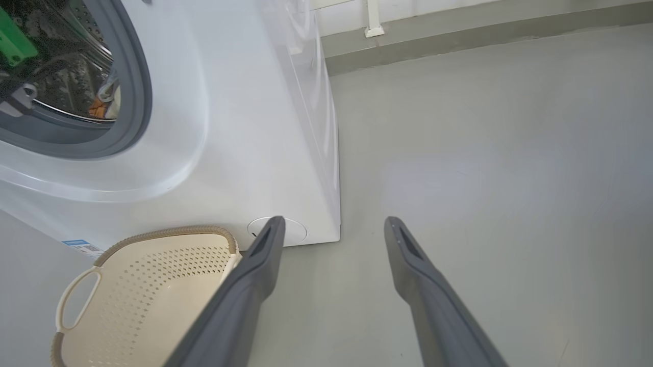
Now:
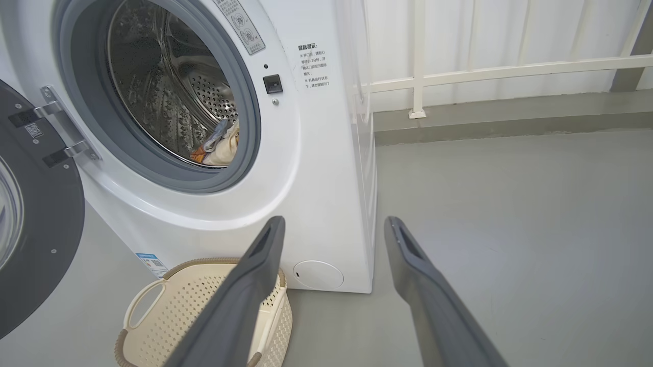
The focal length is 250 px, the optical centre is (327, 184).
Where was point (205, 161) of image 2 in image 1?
[107, 114]
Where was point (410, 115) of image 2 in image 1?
[366, 33]
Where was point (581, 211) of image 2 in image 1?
[551, 119]
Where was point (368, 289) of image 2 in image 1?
[336, 237]
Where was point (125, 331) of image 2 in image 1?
[61, 334]
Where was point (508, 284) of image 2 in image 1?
[480, 206]
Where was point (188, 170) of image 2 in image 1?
[78, 129]
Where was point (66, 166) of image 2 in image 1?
out of view
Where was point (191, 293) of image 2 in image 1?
[138, 275]
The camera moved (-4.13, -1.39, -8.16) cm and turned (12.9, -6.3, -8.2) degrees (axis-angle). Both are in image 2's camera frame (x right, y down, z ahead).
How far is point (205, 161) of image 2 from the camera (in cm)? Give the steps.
Same point in image 1: (107, 114)
Lens distortion: too large to triangulate
Depth ≈ 53.3 cm
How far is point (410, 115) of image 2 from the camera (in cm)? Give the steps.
Same point in image 1: (366, 33)
Lens distortion: small
Without the rotation = (366, 33) rotated by (-12.9, 6.3, 8.2) degrees = (405, 107)
Parallax in y = 107 − 115 = -8 px, too small to triangulate
Depth ≈ 112.7 cm
